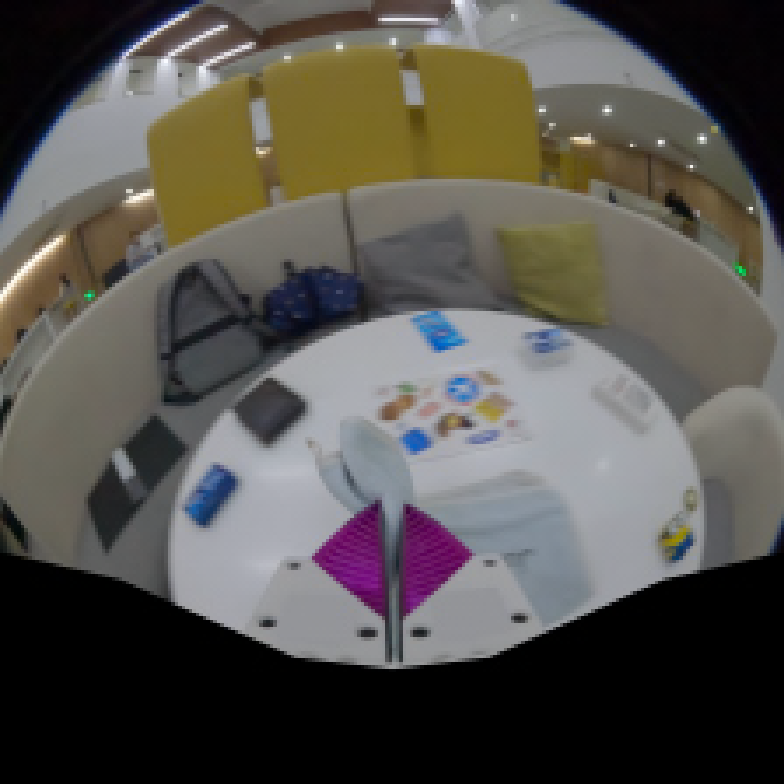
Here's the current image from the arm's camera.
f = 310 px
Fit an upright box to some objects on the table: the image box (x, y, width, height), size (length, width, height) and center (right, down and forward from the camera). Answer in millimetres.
blue snack packet: [186, 466, 52, 59]; [88, 44, 24]; [-253, 148, 359] mm

